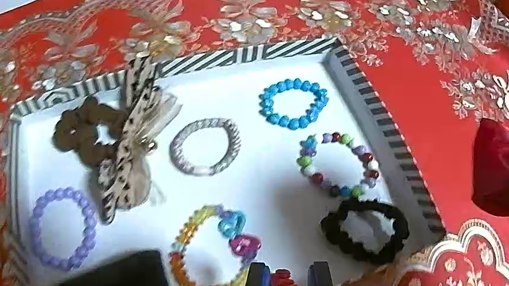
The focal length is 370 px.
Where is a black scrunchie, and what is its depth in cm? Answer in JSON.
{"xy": [331, 224], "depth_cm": 29.5}
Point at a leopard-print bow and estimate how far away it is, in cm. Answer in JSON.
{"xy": [152, 108], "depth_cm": 30.6}
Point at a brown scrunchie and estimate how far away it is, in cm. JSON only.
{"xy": [76, 130], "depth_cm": 28.0}
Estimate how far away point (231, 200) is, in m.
0.297
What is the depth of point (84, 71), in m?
0.332
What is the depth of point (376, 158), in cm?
34.4
